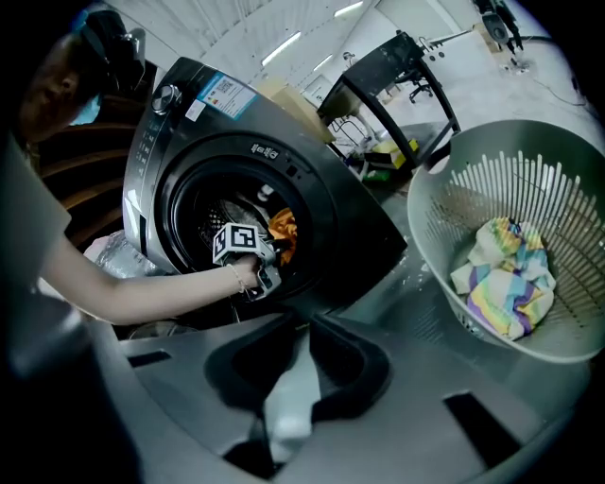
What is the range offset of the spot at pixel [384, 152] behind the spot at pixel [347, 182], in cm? Approx. 31.9 centimeters.
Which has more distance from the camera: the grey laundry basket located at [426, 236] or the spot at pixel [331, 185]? The spot at pixel [331, 185].
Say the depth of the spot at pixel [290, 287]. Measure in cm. Approx. 46.6 centimeters.
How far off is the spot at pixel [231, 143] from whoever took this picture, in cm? Approx. 22.2 centimeters.
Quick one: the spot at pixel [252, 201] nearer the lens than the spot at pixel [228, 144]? No.
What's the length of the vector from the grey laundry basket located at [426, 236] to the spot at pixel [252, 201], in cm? Approx. 76.2 centimeters.
